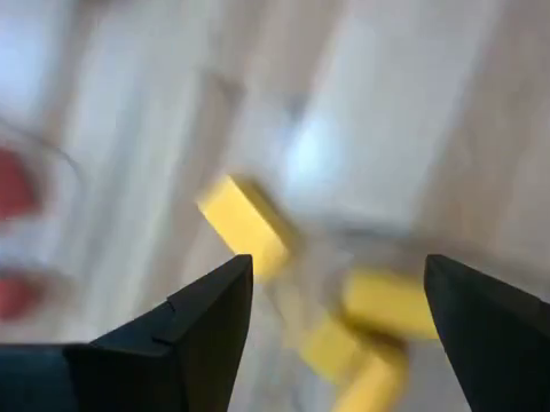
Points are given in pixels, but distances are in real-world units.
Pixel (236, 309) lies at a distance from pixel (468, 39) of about 20.9 cm.
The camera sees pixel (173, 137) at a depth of 26.8 cm.
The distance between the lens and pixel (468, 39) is 21.0 cm.
